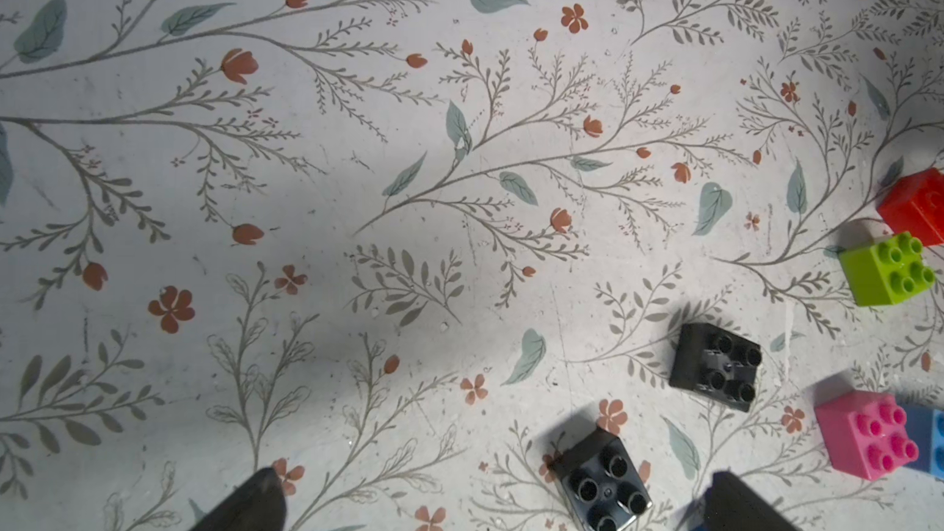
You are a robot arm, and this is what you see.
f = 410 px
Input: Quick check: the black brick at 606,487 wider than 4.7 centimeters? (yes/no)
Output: No
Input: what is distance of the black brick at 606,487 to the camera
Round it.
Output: Approx. 17 centimeters
